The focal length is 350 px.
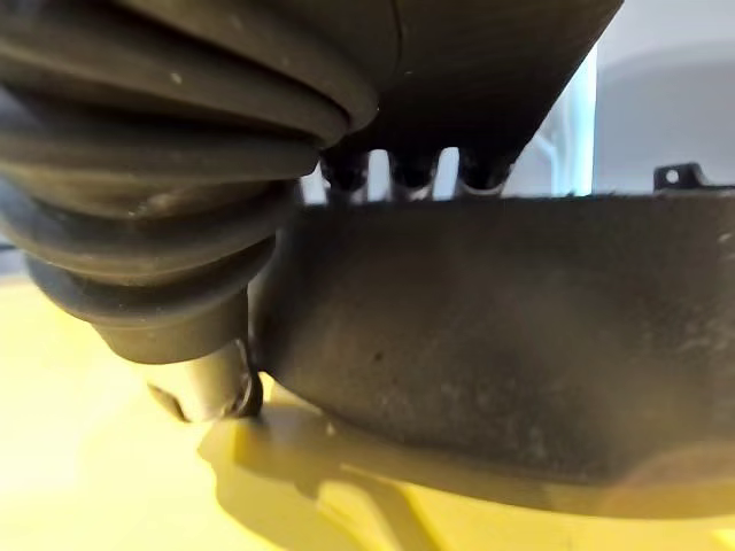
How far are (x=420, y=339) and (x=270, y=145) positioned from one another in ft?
0.17

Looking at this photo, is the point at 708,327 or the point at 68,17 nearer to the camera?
the point at 68,17

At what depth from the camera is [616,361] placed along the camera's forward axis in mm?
70

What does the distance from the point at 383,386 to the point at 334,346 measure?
0.051 ft

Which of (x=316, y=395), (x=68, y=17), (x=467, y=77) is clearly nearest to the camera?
(x=68, y=17)

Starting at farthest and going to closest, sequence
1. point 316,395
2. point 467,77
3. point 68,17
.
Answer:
point 316,395 → point 467,77 → point 68,17

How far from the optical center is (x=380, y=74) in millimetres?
60

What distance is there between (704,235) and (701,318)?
0.62 inches

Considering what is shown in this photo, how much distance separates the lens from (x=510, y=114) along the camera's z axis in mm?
78

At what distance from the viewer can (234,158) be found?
0.05 m

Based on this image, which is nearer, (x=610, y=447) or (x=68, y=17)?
(x=68, y=17)

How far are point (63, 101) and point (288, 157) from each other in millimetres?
31

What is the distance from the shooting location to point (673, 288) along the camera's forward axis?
67mm

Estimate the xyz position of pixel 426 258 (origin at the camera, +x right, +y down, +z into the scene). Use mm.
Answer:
(16, -7, 80)

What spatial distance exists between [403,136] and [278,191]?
0.04m

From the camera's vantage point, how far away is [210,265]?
0.216 feet

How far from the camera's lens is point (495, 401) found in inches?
3.02

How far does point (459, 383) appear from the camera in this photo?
3.12 inches

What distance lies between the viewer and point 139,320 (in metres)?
0.06

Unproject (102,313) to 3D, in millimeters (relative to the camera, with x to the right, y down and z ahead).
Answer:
(-45, 4, 61)

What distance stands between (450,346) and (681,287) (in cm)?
4.5

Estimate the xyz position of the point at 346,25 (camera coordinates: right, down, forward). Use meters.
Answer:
(-0.002, -0.037, 0.048)

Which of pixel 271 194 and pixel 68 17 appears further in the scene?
pixel 271 194
